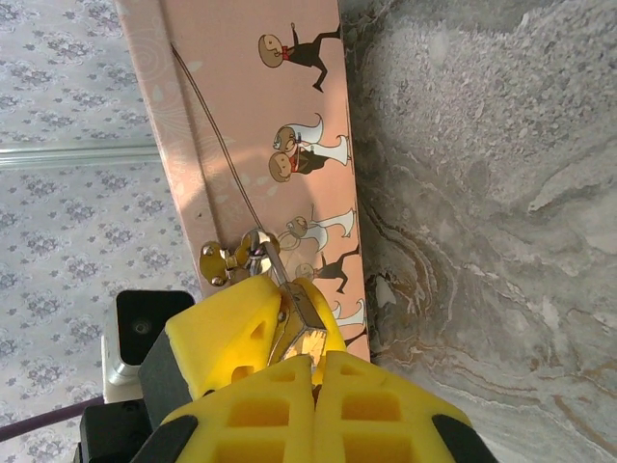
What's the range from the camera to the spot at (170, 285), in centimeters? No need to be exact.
73 cm
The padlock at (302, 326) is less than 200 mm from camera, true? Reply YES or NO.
YES
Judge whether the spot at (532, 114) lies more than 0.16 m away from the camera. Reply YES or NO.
NO
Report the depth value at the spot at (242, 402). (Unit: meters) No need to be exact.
0.07 m
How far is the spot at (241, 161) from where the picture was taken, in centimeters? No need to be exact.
16 cm
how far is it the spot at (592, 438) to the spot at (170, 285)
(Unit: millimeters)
719 mm
